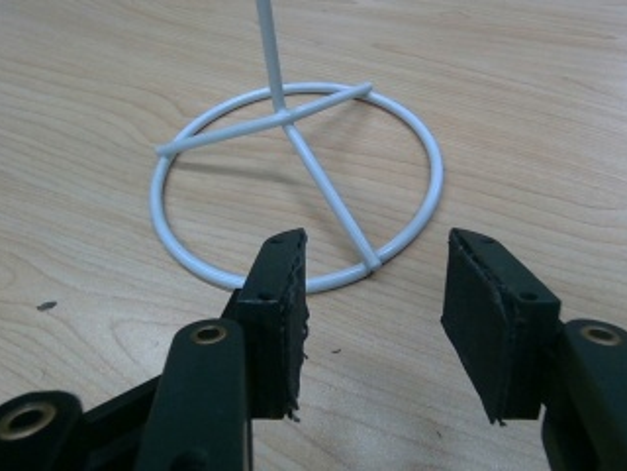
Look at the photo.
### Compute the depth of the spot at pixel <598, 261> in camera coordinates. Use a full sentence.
Relative to the camera, the spot at pixel <598, 261> sits at a depth of 0.158 metres.

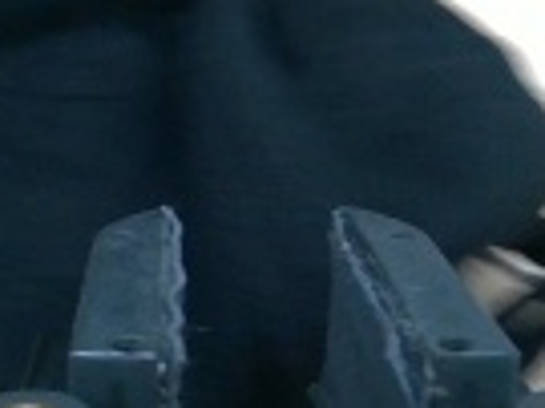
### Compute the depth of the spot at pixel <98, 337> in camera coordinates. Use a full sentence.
Relative to the camera, the spot at pixel <98, 337> sits at a depth of 0.076 metres.

